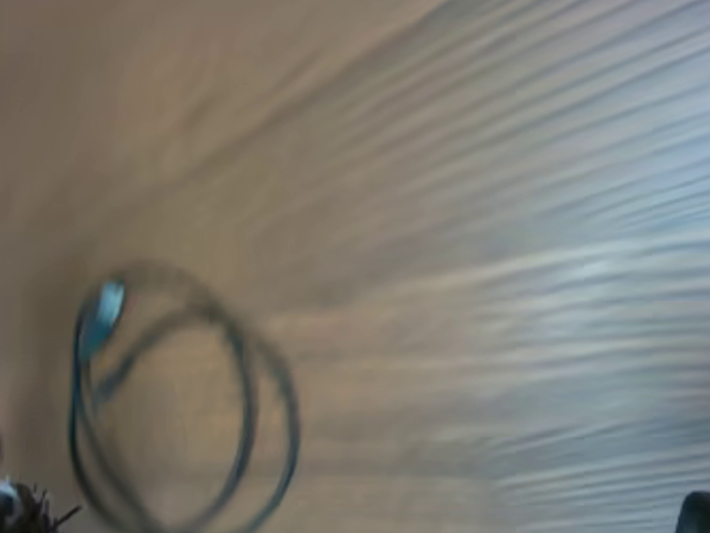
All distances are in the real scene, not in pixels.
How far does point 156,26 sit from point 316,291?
18.5 cm

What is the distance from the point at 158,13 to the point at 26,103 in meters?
0.130

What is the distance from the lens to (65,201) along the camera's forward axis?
1.461ft

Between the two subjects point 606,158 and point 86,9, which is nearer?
point 606,158

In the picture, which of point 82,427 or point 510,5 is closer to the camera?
point 510,5

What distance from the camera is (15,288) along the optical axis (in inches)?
18.75

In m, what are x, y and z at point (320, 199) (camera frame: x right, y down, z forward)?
(-0.016, -0.033, 0.343)

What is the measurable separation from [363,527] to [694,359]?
0.568 ft

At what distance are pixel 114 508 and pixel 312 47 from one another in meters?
0.301

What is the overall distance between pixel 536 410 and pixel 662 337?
60mm

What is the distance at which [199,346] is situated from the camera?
0.388m

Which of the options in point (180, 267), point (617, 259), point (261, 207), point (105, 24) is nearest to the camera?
point (617, 259)

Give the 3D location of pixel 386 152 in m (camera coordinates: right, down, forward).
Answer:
(0.015, -0.053, 0.322)

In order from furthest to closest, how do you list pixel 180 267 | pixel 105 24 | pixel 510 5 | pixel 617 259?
1. pixel 105 24
2. pixel 180 267
3. pixel 510 5
4. pixel 617 259

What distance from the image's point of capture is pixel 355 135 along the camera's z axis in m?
0.331

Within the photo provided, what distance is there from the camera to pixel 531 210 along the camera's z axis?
287 millimetres

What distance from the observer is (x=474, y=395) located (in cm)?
30.3

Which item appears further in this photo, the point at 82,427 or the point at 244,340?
the point at 82,427

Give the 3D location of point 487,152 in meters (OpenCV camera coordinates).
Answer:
(0.057, -0.049, 0.297)

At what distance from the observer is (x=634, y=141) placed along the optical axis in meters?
0.265

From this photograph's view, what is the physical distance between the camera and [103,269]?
428 millimetres

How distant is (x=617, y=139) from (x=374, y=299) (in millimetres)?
129

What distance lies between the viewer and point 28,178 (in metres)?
0.464
